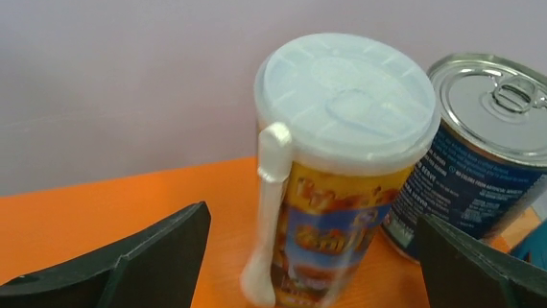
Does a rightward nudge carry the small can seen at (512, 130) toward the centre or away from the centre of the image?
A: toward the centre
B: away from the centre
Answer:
B: away from the centre
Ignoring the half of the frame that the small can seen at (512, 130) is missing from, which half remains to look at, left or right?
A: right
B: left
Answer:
A: right
